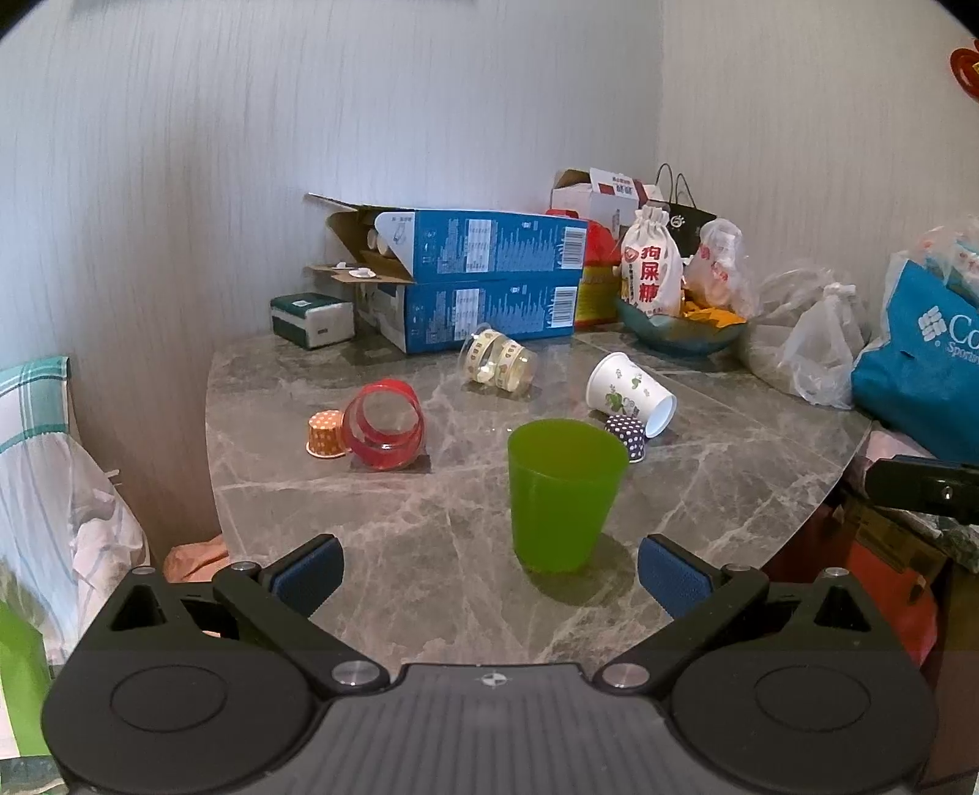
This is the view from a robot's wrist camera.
1. Relative to the orange dotted cup @ <324, 443>, which way is the green plastic cup @ <566, 465> in the photo: right or left?
Right
2. As seen in the frame, should the tissue box @ <311, 321> be carried up or down to reach the green plastic cup @ <566, 465>?
Down
3. Suppose the fingers open to 0.041 m. Is the green plastic cup @ <566, 465> narrow enough to slip between them? (Y/N)
N
4. Judging by depth from the camera, is the tissue box @ <311, 321> closer or farther than the green plastic cup @ <566, 465>?
Farther
5. Look at the tissue box @ <311, 321>. Is the orange dotted cup @ <324, 443> closer to the camera than that, or farther?
Closer
6. which direction does the green plastic cup @ <566, 465> need to be dragged to reach the tissue box @ <311, 321>, right or left?
Left
7. To drag the tissue box @ <311, 321> across to the orange dotted cup @ <324, 443>, does it go up or down in the image?
Down
